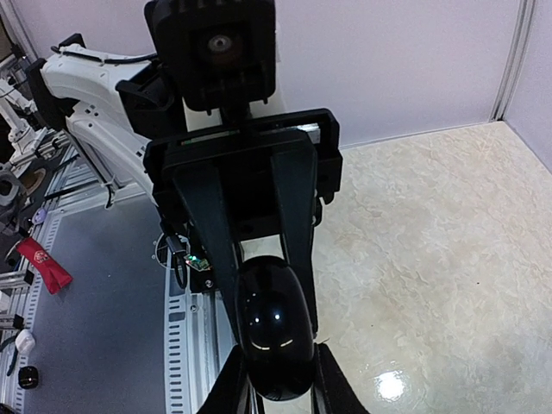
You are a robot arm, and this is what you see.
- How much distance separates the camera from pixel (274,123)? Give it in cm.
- Approximately 14.5 cm.
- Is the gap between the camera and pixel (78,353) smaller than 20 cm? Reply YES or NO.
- NO.
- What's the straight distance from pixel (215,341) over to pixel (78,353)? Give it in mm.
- Approximately 267 mm.
